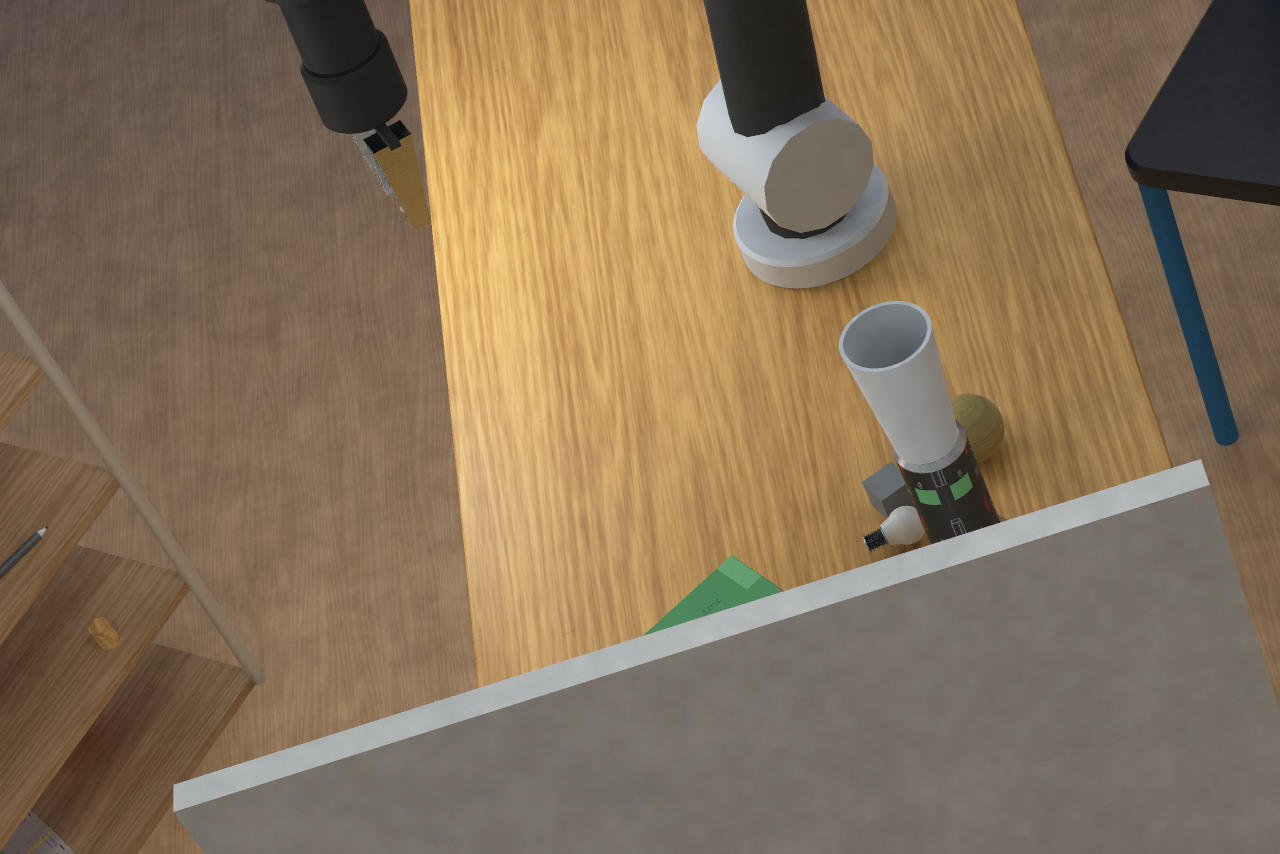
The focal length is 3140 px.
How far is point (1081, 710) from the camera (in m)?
1.81
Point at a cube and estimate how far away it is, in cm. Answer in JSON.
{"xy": [887, 490], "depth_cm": 251.9}
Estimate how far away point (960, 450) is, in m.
2.20
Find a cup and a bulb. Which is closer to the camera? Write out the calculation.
Cup: at (902, 378), depth ≈ 212.7 cm
Bulb: at (896, 529), depth ≈ 249.4 cm
Comparison: 212.7 < 249.4
Closer: cup
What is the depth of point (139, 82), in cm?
493.4
